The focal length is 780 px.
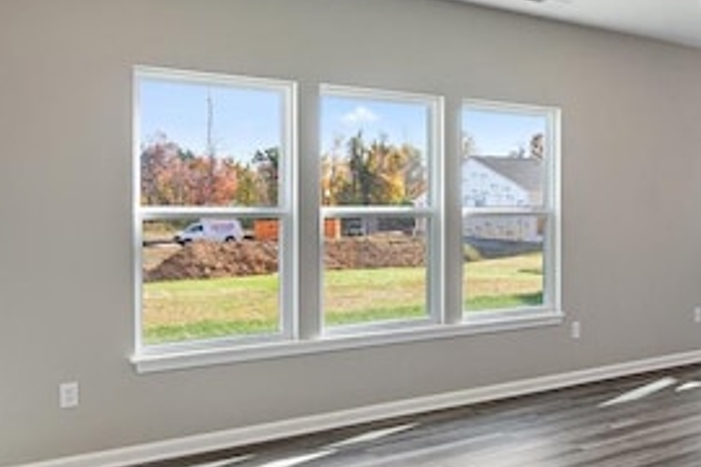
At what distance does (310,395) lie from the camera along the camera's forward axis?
4.84 meters

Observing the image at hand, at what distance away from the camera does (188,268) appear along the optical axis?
4627 mm

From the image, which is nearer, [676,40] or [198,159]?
[198,159]

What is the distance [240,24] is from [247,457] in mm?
2426

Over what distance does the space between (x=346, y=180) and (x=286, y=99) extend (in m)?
0.62

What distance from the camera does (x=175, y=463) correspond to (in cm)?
438

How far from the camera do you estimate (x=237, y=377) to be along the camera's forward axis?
465 centimetres

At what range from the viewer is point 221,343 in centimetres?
467

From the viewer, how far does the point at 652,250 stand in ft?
20.2

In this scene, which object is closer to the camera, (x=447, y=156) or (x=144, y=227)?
(x=144, y=227)

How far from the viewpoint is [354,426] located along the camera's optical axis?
4898mm

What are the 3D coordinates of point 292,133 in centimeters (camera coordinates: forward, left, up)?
(482, 32, 60)

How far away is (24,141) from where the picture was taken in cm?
418

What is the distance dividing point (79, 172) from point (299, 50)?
4.65 ft

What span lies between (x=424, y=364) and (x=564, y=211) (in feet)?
5.30

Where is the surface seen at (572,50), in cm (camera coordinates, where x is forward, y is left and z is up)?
(577, -171, 140)

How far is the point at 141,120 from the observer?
451cm

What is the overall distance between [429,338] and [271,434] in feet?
3.92

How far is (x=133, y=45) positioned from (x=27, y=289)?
136cm

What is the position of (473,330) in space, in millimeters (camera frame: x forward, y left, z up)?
(5360, -876, -681)

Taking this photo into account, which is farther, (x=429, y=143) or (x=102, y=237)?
(x=429, y=143)
